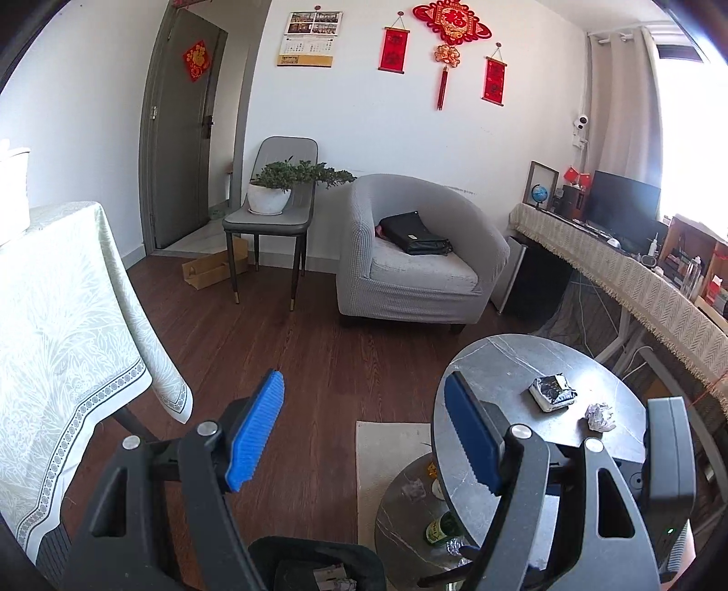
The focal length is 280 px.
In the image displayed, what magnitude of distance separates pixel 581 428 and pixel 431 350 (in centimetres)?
96.3

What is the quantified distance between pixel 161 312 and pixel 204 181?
1632 millimetres

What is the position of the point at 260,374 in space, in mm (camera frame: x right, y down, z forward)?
(-378, 272, 972)

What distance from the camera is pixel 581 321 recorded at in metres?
1.376

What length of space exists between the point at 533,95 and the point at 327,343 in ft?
6.336

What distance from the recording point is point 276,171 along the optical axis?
110.3 cm

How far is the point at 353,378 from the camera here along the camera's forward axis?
103.7 centimetres

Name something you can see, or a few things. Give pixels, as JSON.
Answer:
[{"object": "green glass bottle", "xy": [444, 527]}]

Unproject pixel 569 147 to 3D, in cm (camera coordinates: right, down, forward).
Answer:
(142.4, -105.5, 129.4)

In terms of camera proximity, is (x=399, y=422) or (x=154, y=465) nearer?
(x=154, y=465)

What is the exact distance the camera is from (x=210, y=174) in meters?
2.218

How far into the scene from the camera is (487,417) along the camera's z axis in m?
0.084

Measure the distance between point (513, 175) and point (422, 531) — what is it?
1841 millimetres

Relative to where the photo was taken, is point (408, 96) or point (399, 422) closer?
point (399, 422)

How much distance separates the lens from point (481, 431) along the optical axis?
7.9 cm

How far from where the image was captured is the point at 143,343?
34.4 centimetres

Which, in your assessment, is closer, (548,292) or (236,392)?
(236,392)

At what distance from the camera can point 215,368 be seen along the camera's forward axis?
0.947 meters
